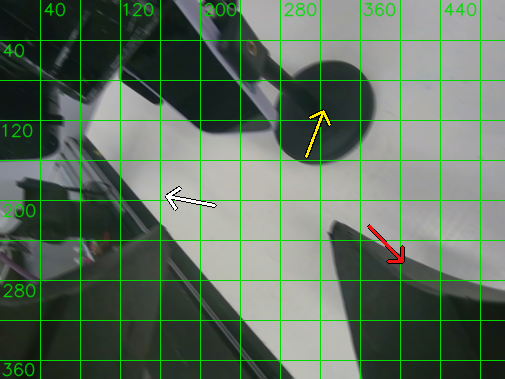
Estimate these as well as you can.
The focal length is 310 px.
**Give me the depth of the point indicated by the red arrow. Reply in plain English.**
Close to 9.5 centimetres.

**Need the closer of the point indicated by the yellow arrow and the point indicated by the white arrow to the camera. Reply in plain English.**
The point indicated by the yellow arrow, it seems.

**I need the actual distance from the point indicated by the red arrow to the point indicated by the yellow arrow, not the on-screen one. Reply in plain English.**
Estimated: 24.8 centimetres.

